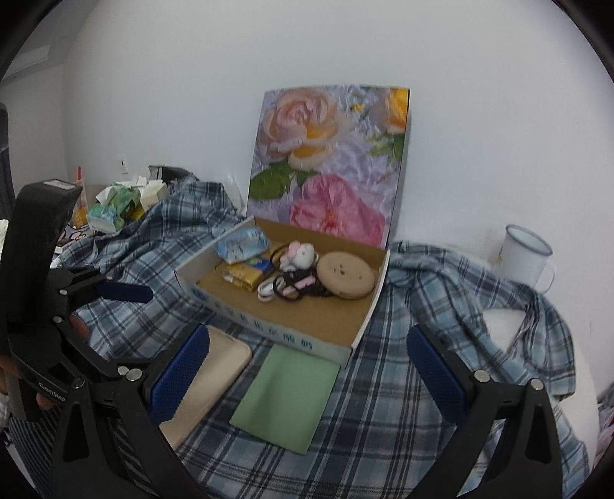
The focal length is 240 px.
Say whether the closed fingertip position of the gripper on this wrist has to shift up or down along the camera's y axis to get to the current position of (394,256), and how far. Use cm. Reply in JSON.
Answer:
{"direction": "up", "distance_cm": 3.8}

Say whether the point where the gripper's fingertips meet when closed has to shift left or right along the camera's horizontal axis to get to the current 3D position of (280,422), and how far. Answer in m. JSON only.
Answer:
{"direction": "left", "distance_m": 0.022}

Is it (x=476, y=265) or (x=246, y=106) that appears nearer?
(x=476, y=265)

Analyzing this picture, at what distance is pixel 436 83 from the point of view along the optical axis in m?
0.29

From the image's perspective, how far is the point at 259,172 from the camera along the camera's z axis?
0.45 m

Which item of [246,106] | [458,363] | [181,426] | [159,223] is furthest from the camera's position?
[246,106]

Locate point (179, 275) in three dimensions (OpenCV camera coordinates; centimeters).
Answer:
(-16.0, 2.3, 26.6)

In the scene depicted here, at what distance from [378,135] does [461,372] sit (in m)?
0.37

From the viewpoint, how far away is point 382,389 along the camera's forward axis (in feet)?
0.61

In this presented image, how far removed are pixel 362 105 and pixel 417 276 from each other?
0.956 ft

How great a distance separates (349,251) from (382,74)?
343mm

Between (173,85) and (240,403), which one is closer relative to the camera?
(240,403)

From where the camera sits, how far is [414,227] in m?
0.45

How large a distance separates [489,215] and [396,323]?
32.7 cm

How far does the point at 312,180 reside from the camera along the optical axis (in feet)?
1.32

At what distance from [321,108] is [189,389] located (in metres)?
0.46

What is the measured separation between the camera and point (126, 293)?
16.9 cm

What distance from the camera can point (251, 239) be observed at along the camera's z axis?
0.32 metres

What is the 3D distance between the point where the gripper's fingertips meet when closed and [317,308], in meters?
0.15

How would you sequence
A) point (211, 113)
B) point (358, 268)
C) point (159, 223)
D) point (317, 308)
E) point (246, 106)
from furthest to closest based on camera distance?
point (211, 113), point (246, 106), point (159, 223), point (358, 268), point (317, 308)

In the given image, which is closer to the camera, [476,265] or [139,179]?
[476,265]

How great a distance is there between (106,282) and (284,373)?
185 millimetres

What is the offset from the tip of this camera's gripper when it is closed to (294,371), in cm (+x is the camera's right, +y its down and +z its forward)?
(-1.2, 6.9, 7.1)

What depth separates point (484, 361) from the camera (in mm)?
174

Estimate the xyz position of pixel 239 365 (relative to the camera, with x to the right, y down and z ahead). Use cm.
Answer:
(-6.6, 10.7, 20.8)

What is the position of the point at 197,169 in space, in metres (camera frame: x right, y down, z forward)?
(-0.324, -0.260, 0.615)

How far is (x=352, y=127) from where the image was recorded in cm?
35.0
